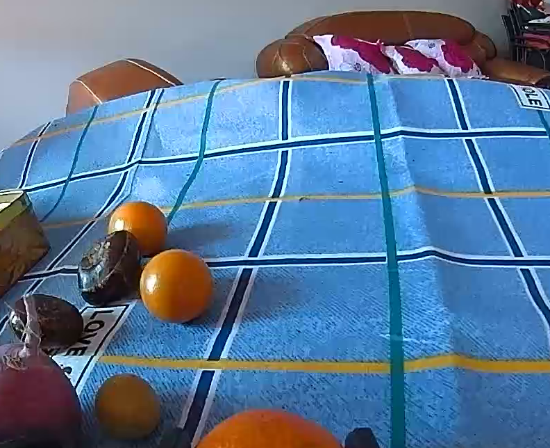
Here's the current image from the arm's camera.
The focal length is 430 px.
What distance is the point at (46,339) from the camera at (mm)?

The point at (46,339) sits about 185 mm away.

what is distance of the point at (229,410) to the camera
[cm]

Its depth is about 15.1 cm.

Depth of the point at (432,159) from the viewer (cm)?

Roughly 31.8 cm from the viewpoint.

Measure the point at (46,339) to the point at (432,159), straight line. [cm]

Roughly 29.2 cm in a straight line.

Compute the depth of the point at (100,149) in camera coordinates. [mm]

Approximately 427 mm.

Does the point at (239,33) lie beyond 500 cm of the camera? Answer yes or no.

no

